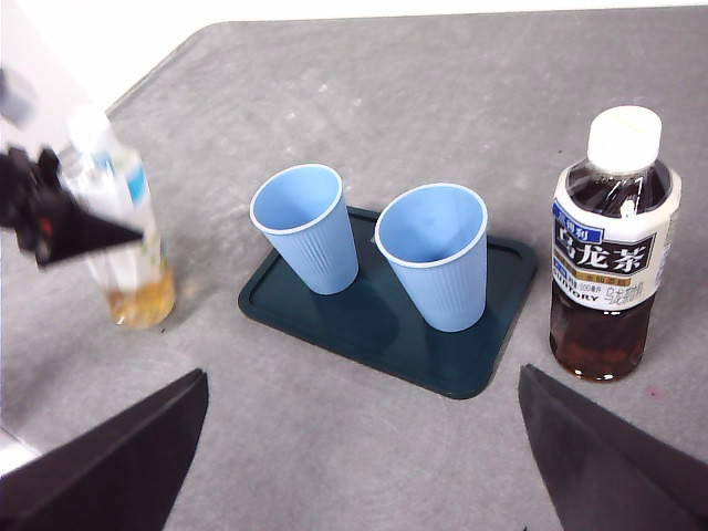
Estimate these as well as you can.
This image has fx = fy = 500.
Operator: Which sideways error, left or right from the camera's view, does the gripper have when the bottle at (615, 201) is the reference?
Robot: Left.
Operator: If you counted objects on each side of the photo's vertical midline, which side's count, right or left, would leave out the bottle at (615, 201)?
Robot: Left.
